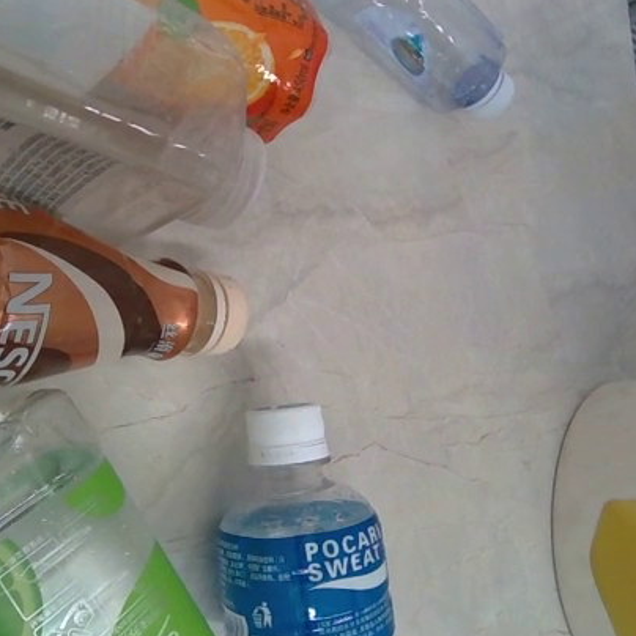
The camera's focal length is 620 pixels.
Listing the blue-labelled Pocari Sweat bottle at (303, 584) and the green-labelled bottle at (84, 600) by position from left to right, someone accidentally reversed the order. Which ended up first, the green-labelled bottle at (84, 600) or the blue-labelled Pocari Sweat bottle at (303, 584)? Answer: the blue-labelled Pocari Sweat bottle
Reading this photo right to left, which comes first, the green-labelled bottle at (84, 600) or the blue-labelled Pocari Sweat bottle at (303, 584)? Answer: the blue-labelled Pocari Sweat bottle
